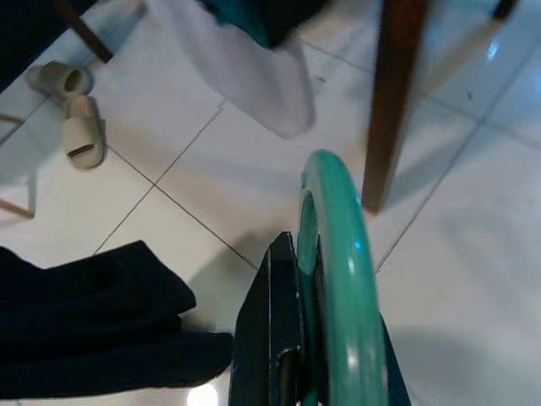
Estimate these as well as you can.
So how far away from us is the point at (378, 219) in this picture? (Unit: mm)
758 millimeters.

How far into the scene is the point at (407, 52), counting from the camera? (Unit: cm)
30.0 centimeters.

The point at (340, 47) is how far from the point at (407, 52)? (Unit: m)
0.753 meters.

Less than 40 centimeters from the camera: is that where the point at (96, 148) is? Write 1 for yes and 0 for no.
0

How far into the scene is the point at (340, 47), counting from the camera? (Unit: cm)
98.6 centimeters.

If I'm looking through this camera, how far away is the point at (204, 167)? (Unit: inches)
36.4 inches.

